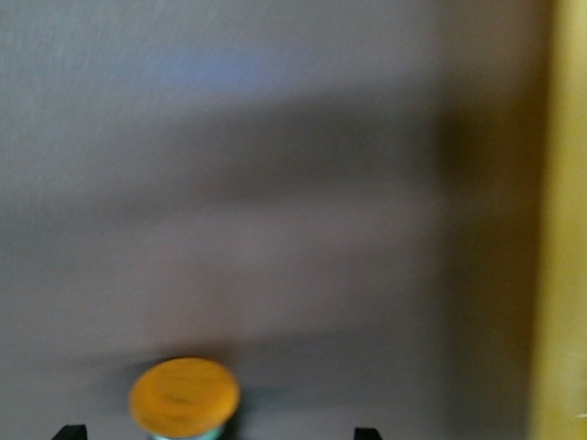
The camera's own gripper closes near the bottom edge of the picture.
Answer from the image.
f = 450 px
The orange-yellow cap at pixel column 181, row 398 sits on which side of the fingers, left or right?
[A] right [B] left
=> B
